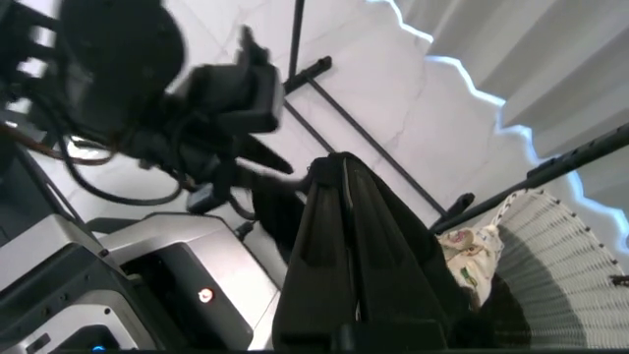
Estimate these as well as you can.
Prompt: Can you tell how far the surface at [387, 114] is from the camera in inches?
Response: About 47.2 in.

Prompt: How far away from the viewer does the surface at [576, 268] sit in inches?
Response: 25.4 in.

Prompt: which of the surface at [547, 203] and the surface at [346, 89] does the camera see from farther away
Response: That's the surface at [346, 89].

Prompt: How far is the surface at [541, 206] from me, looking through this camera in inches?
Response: 25.8 in.

